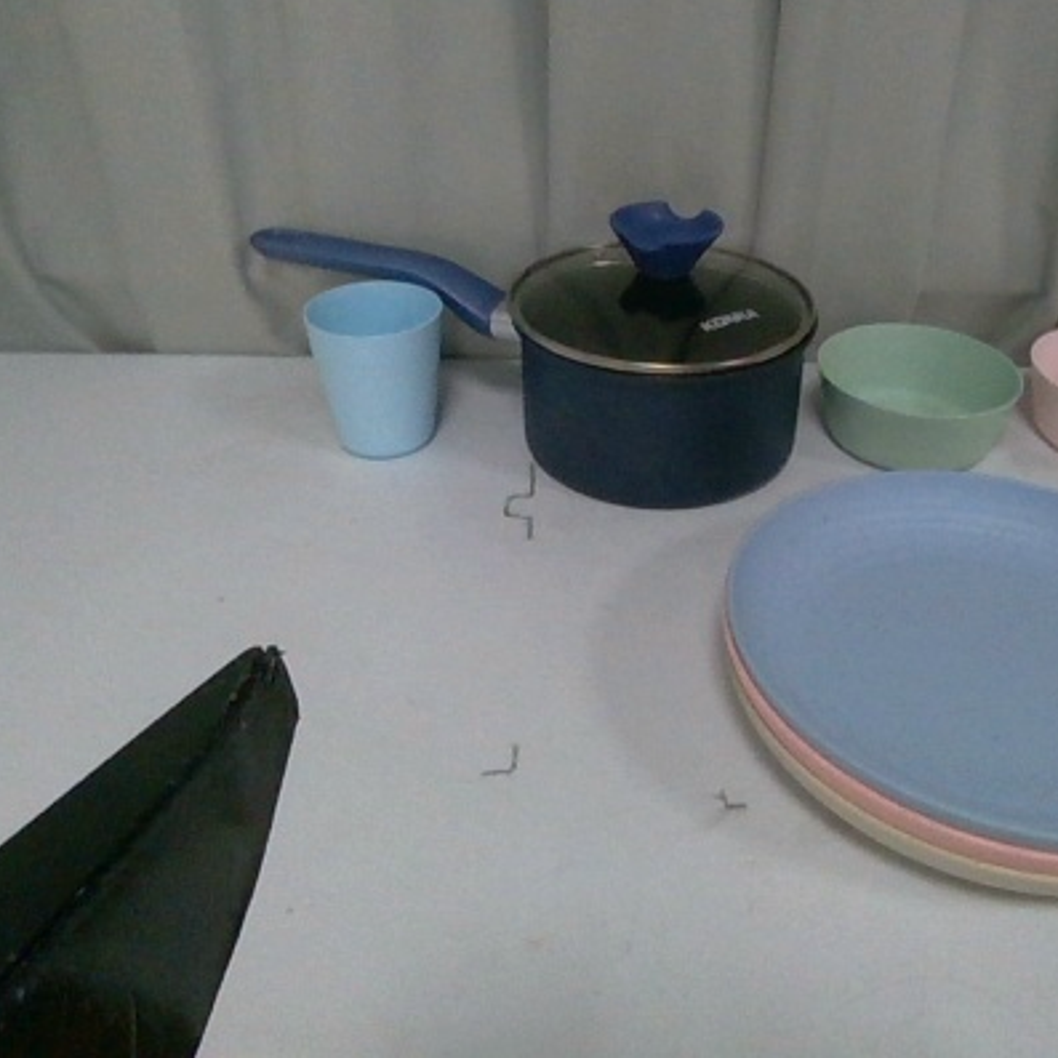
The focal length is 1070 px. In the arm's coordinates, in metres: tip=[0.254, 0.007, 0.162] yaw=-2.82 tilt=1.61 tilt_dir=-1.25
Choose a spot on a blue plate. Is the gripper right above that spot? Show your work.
Blue plate: at (966, 632)
Spot straight below the gripper: below the image
Gap right in the image ≈ 0.162 m
Gap up in the image ≈ 0.301 m
Image right, in the arm's axes = (cos(yaw), sin(yaw)) = (cos(-2.82), sin(-2.82)) = (-0.949, -0.316)
Image up, in the arm's axes = (-sin(yaw), cos(yaw)) = (0.316, -0.949)
Move = gap right × image right + gap up × image up = 0.162 × (-0.949, -0.316) + 0.301 × (0.316, -0.949) = (-0.059, -0.337) m
New position = tip + move = (0.254, 0.007) + (-0.059, -0.337) = (0.195, -0.330) m
Length of the move = √((-0.059)² + (-0.337)²) = 0.342 m
Lined up (within 0.02 m)? 0.342 ≥ 0.02, so no
